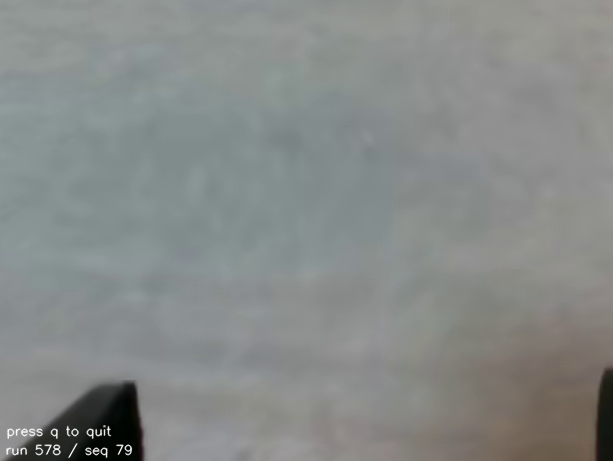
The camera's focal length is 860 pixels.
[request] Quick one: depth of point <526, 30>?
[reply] Around 13.5 inches
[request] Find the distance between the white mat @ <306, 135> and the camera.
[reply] Around 13.9 inches
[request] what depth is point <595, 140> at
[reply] Around 12.9 inches
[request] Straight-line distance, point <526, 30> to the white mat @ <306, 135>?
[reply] Around 3.8 inches
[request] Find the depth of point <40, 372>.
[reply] Around 13.8 inches
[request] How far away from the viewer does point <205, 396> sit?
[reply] Around 13.1 inches
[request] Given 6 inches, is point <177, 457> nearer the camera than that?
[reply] No
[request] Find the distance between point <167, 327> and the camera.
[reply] Around 13.5 inches
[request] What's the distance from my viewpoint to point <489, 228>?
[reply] Around 12.9 inches
